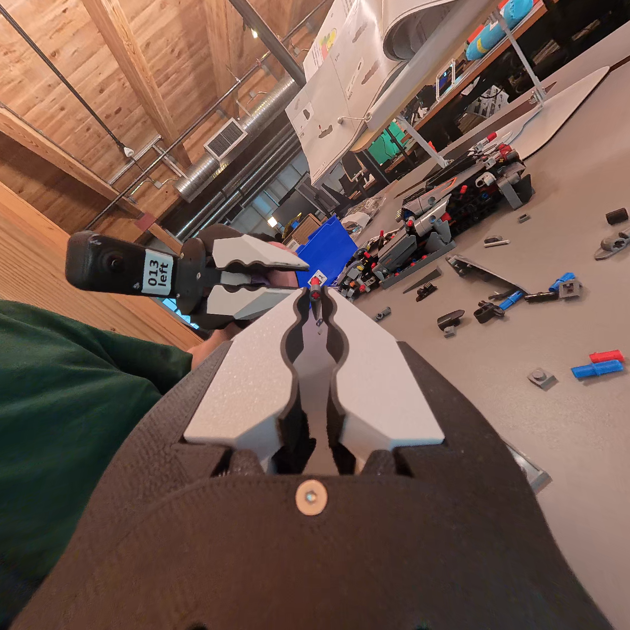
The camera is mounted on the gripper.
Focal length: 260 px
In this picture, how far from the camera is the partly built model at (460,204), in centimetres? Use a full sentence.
From where the picture was taken, the partly built model at (460,204) is about 30 centimetres away.
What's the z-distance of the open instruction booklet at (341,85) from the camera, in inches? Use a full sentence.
The open instruction booklet at (341,85) sits 19 inches from the camera.
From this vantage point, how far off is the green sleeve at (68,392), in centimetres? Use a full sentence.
From where the picture was taken, the green sleeve at (68,392) is about 25 centimetres away.
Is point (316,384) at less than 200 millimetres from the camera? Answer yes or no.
No
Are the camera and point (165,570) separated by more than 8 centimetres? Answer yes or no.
No
